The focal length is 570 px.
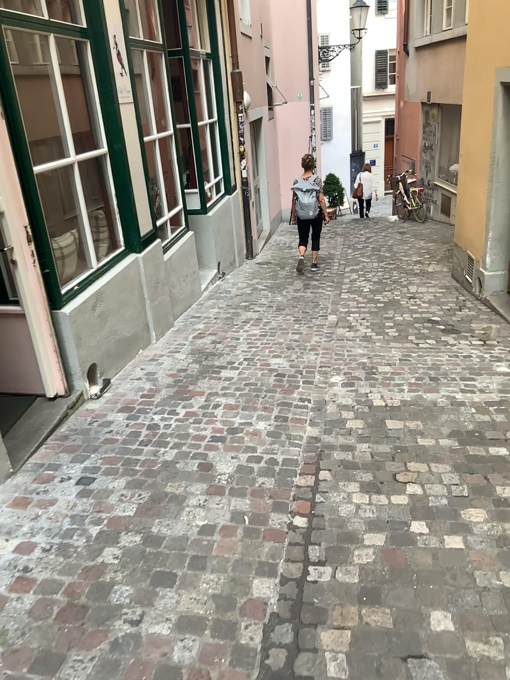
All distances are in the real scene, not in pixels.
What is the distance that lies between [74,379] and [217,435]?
1027 millimetres

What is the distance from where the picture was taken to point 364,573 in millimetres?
2100

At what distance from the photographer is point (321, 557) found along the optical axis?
7.21 feet

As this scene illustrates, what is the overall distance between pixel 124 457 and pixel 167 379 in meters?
1.07

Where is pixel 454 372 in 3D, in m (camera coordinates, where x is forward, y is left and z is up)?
(4.01, -1.42, -0.28)

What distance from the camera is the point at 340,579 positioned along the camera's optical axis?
208 centimetres

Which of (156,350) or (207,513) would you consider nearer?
(207,513)

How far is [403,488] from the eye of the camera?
8.59ft

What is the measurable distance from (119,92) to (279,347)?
2322mm

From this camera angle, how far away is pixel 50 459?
2941 millimetres

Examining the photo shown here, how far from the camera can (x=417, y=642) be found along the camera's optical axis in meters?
1.79

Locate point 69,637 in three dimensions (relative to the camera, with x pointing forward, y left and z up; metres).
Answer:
(1.84, 0.60, -0.99)

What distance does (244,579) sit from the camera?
6.89 ft

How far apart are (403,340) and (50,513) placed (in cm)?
316

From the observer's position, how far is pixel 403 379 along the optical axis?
12.8 feet

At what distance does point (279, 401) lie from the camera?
12.0 feet

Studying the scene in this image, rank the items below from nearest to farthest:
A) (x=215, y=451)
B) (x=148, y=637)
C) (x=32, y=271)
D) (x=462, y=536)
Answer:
(x=148, y=637) < (x=462, y=536) < (x=215, y=451) < (x=32, y=271)

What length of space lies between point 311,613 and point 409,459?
1.16 meters

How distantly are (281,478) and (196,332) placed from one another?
2.42 meters

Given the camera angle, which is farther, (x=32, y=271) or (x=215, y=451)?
(x=32, y=271)

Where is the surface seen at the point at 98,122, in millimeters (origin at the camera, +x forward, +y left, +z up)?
(4102, 1128, 1526)

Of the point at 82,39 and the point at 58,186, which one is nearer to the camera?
the point at 82,39

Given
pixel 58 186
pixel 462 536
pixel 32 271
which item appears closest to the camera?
pixel 462 536
